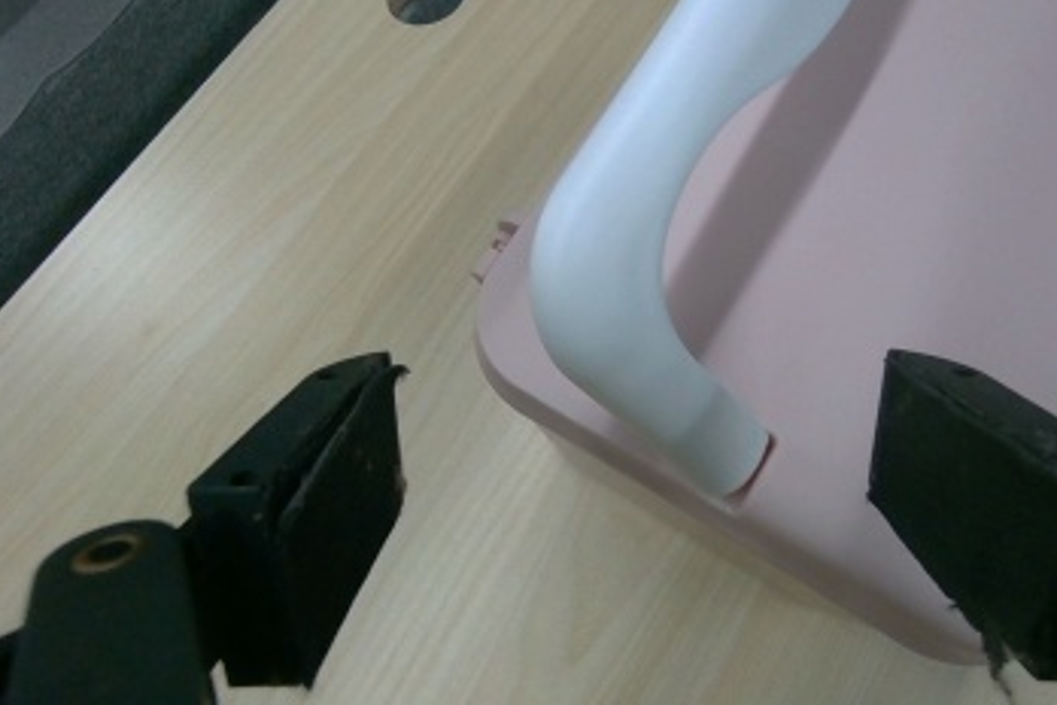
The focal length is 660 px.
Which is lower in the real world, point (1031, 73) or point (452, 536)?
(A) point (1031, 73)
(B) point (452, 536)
B

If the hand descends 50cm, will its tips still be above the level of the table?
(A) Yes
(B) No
B

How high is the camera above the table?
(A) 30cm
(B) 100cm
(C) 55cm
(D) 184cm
A

